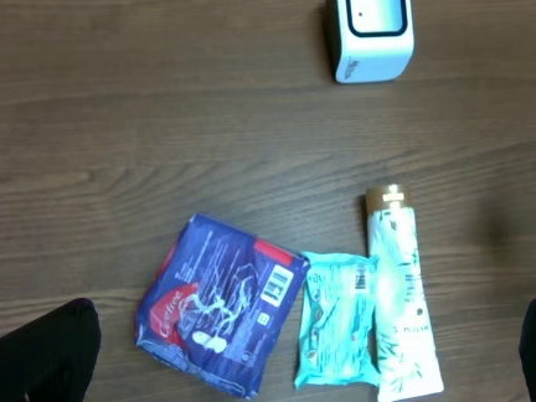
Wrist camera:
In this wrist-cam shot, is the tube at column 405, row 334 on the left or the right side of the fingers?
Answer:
Relative to the gripper, the tube at column 405, row 334 is on the right.
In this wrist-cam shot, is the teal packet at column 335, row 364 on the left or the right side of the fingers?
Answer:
Relative to the gripper, the teal packet at column 335, row 364 is on the right.
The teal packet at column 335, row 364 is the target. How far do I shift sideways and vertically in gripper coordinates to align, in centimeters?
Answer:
To line the gripper up with the teal packet at column 335, row 364 in its own frame, it should move 3.1 cm right and 24.9 cm down.
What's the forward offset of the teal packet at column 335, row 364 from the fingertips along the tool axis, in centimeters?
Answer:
In the gripper's forward direction, the gap from the tips to the teal packet at column 335, row 364 measures 19.2 cm.
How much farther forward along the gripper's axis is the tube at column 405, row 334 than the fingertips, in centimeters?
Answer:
Measured along the approach axis, the fingertips are short of the tube at column 405, row 334 by 21.3 cm.
